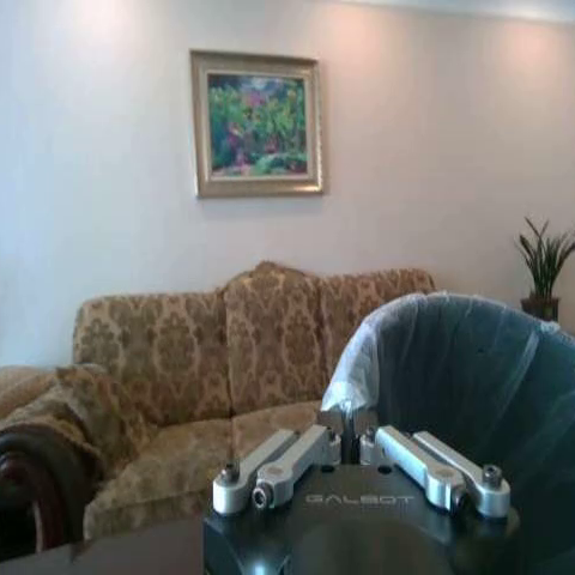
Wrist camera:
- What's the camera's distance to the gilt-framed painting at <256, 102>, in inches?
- The camera is separated from the gilt-framed painting at <256, 102> by 95.2 in.
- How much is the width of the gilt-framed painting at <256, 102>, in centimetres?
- The gilt-framed painting at <256, 102> is approximately 77.3 cm in width.
